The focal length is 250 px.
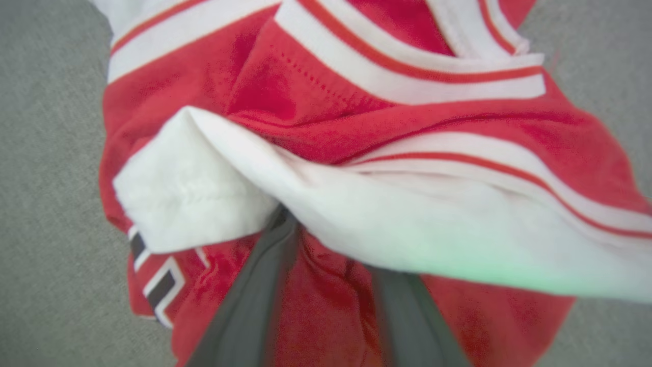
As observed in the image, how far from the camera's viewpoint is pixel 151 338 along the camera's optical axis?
0.10 meters

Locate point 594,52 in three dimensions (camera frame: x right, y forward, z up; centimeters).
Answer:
(13.4, 11.5, 6.3)

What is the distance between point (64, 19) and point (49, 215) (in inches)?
3.36

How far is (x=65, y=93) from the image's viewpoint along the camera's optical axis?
10.1 cm

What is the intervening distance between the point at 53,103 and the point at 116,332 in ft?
0.33

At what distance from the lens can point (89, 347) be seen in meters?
0.10

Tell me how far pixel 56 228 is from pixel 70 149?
34 mm

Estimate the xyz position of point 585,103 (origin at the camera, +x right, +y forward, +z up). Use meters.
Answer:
(0.126, 0.113, 0.037)

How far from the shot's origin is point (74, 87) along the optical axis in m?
0.10

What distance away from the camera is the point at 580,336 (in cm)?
12.1

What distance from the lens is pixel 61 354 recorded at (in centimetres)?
10.1

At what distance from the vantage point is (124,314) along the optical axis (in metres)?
0.10

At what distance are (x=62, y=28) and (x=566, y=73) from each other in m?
0.23

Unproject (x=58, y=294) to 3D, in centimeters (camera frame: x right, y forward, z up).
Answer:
(-11.4, 9.8, -4.9)

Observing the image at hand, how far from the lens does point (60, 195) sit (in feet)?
0.32

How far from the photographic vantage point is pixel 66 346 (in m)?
0.10

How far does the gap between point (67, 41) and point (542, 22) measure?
0.21m
